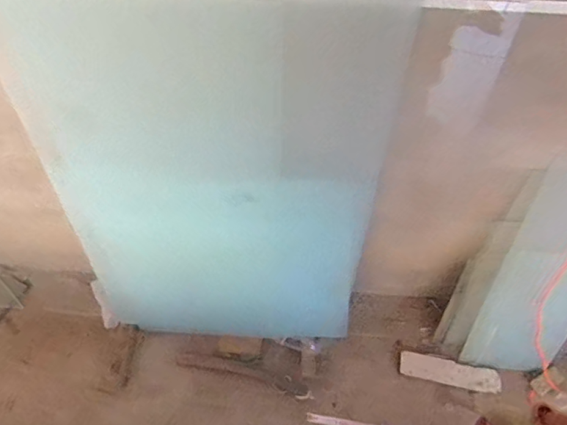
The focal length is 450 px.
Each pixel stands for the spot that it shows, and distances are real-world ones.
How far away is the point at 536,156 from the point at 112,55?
102.2 centimetres

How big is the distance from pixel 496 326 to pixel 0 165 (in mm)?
1617

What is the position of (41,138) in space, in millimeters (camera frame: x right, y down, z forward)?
(-548, -167, 1019)

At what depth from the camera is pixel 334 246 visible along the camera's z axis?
1.428m

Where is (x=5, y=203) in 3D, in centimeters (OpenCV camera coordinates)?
(-85.6, -2.9, 138.7)

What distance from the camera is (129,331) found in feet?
5.238

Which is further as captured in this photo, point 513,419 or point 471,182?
point 471,182

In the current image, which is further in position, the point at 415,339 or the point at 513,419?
the point at 415,339

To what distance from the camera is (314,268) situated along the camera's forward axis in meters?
1.500

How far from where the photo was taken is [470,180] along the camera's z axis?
1210 millimetres

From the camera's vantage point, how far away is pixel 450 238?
1367 mm

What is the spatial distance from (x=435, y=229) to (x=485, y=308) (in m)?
0.387

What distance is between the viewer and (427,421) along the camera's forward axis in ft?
5.009

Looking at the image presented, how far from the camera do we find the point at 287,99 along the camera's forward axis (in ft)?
3.390

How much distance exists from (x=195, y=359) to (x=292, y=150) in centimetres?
83.8

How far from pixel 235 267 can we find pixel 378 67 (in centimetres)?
81.1

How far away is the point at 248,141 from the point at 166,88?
0.239m

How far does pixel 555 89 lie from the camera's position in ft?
3.120

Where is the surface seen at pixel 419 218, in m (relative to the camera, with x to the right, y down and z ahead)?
(0.396, 0.017, 1.307)

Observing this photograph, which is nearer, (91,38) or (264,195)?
(91,38)

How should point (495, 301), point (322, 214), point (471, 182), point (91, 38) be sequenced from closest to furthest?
point (91, 38) < point (471, 182) < point (322, 214) < point (495, 301)

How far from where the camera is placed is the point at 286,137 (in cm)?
113.0

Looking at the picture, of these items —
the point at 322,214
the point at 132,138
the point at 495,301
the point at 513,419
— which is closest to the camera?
the point at 513,419
